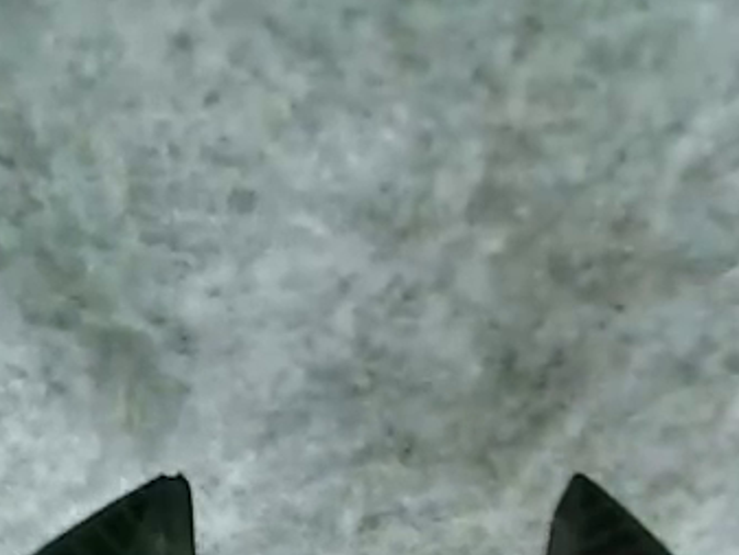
measured depth of the point at [439, 73]:
10.2 centimetres.
the point at [518, 413] range from camera:
13.2 centimetres.
viewer distance to the point at [163, 69]:
9.7 centimetres.
